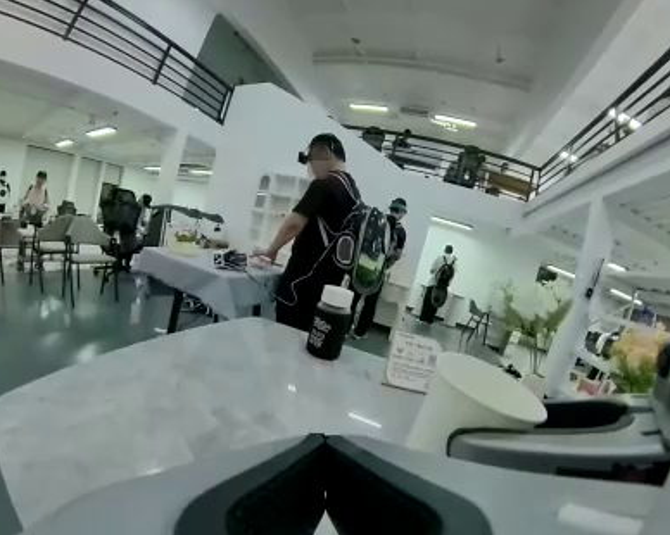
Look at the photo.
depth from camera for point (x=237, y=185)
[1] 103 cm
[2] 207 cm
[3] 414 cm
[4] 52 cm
3
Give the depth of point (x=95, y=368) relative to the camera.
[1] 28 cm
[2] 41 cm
1
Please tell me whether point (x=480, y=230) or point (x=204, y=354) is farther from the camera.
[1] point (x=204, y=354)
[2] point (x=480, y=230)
2
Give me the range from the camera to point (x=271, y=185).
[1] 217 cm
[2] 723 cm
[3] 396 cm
3
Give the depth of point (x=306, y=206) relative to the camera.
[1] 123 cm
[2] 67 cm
1
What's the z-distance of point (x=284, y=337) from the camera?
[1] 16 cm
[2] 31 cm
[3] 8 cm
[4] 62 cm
4
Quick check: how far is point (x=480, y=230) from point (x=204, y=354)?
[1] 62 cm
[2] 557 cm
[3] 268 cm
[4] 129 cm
2
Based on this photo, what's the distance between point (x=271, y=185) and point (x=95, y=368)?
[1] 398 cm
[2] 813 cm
1
